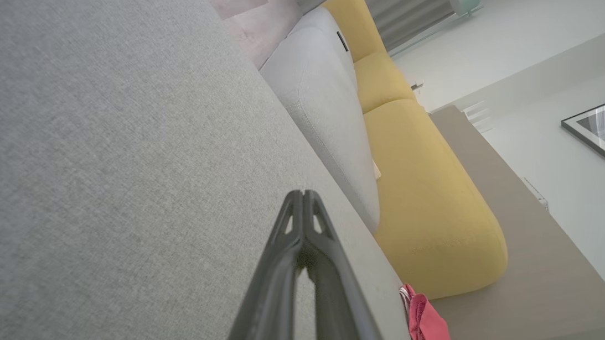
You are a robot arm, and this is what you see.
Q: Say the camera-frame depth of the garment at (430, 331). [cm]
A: 53.3 centimeters.
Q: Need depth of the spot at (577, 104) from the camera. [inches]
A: 63.0 inches.
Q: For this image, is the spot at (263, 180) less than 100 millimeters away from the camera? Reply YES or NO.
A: NO.
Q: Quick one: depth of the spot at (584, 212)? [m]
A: 1.144 meters.
